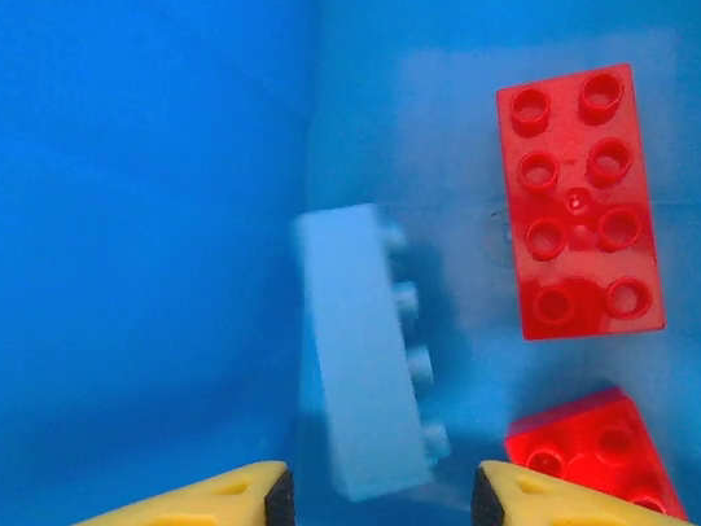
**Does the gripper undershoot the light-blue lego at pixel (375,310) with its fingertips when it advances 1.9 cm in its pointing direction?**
Yes

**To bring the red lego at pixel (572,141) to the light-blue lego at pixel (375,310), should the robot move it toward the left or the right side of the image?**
Left

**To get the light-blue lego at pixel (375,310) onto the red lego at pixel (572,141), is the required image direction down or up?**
Up

